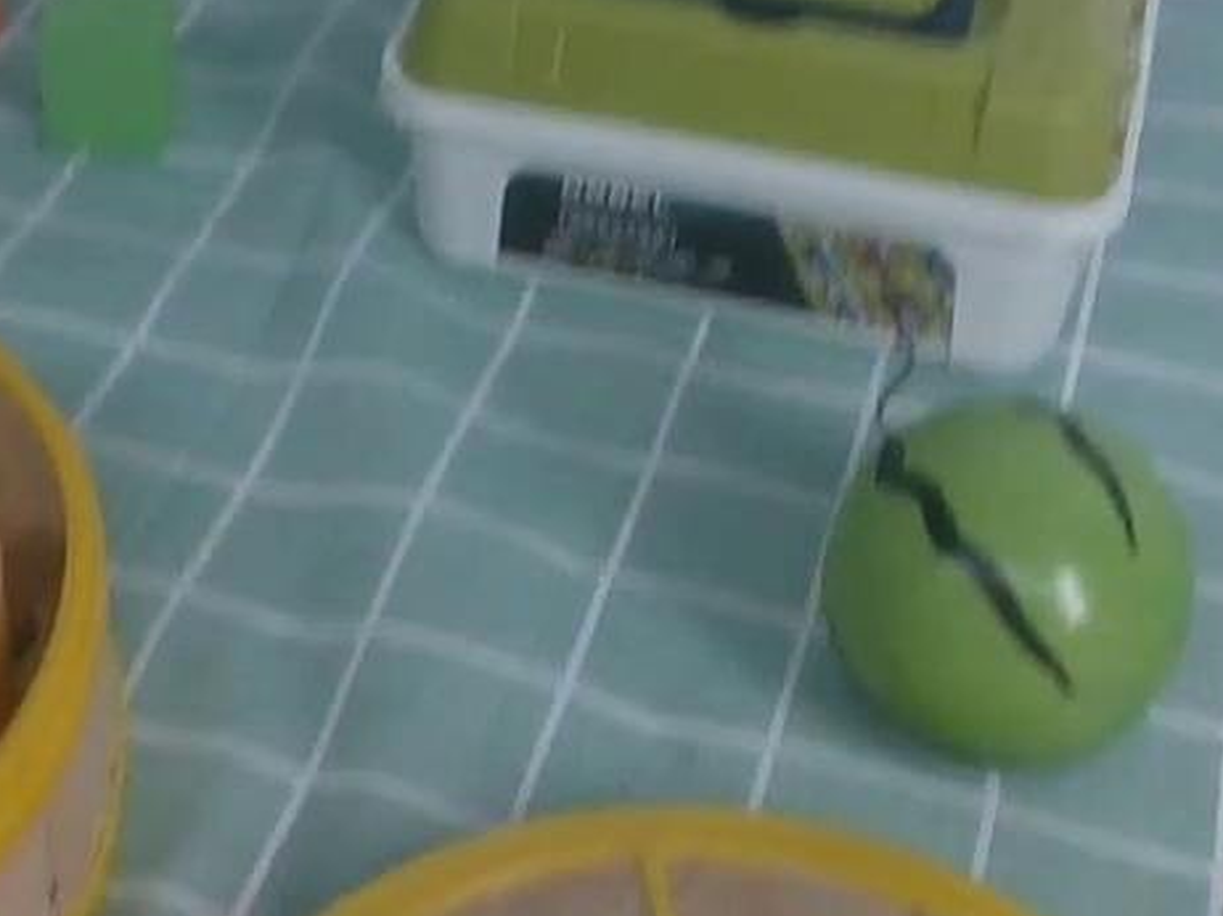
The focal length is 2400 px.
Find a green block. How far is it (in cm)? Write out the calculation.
Position in the image: (101, 22)
Opposite edges: (37, 67), (175, 72)
Size in pixels = sqrt((175 - 37)^2 + (72 - 67)^2) = 138 px
Physical size: about 4.0 cm
Distance = focal length * physical size / size in pixels = 2400 * 4.0 / 138 = 69.6 cm
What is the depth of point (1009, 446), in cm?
49.6
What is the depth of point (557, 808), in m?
0.517
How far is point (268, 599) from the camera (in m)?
0.565
